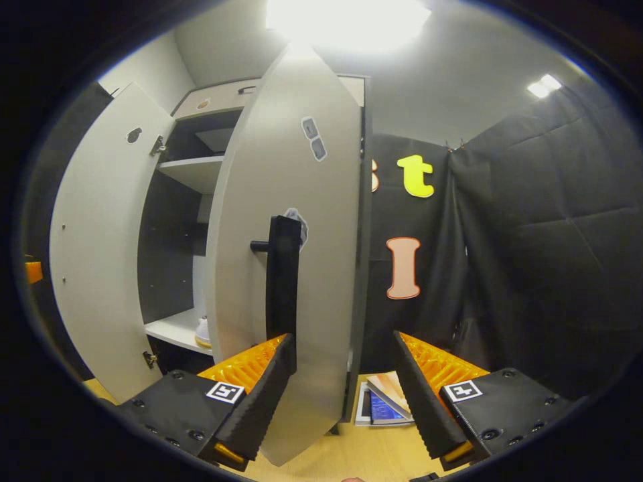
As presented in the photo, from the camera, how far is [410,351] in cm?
10.7

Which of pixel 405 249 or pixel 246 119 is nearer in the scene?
pixel 246 119

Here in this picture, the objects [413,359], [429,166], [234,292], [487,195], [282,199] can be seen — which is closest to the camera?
[413,359]

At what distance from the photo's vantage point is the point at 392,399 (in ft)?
1.445

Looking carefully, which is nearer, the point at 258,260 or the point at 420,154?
the point at 258,260

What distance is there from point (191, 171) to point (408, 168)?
3.376 feet

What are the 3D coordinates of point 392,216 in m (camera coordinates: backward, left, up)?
(-1.001, -0.344, 0.138)

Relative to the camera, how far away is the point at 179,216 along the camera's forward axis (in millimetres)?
530

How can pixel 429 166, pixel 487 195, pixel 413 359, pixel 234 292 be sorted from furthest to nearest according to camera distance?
pixel 429 166
pixel 487 195
pixel 234 292
pixel 413 359

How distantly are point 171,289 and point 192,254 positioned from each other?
16.1 cm

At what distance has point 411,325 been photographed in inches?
36.58

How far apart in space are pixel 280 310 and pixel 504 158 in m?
1.057

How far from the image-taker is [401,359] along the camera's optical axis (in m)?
0.110

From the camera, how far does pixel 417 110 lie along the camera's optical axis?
105.4 centimetres

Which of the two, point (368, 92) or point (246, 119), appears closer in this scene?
point (246, 119)

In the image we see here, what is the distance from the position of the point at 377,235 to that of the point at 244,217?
2.893 feet

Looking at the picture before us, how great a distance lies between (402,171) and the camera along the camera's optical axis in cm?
103.6

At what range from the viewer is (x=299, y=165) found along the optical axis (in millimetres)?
231

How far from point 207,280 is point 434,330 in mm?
1107

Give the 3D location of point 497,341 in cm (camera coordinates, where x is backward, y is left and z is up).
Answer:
(-54.8, -69.7, -46.2)

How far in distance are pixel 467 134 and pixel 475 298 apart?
115.2 cm

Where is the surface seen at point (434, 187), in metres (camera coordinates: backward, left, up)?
(-1.020, -0.611, 0.342)

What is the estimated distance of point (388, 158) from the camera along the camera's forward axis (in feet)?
3.433
